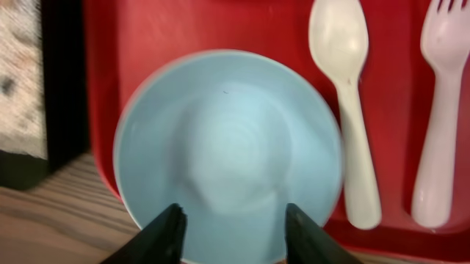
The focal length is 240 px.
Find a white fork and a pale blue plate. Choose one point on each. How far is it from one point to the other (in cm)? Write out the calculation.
White fork: at (446, 28), depth ≈ 13.5 cm
Pale blue plate: at (228, 141), depth ≈ 15.4 cm
Gap in the image plane ≈ 14.1 cm
Depth gap = 15.4 − 13.5 = 1.9 cm
Straight-line distance = √(gap in the image plane² + depth gap²) = √(14.1² + 1.9²) = 14.2 cm
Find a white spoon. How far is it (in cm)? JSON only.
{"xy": [338, 37], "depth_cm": 14.1}
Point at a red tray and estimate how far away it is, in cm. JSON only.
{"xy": [144, 32], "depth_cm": 17.0}
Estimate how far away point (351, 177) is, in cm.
15.9
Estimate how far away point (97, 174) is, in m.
0.206
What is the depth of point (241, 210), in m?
0.152
